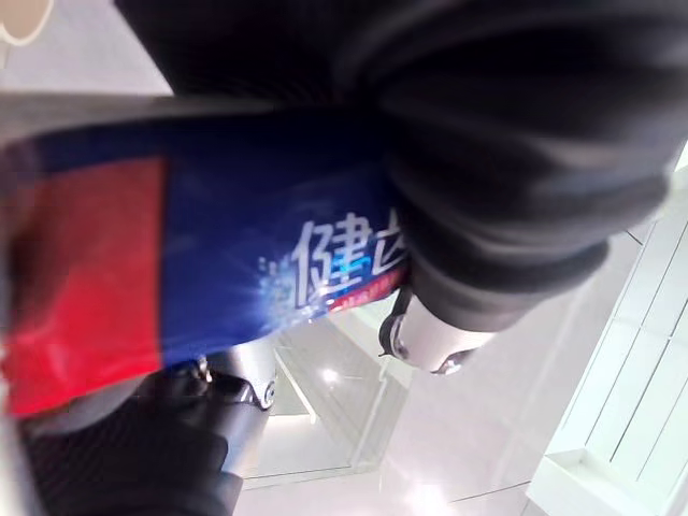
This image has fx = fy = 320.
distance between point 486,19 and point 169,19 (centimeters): 5.6
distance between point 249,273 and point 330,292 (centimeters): 2.4
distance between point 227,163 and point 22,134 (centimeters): 4.7
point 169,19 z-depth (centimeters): 6.1
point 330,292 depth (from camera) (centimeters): 8.9
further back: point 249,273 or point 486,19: point 249,273
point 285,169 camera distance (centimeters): 6.8
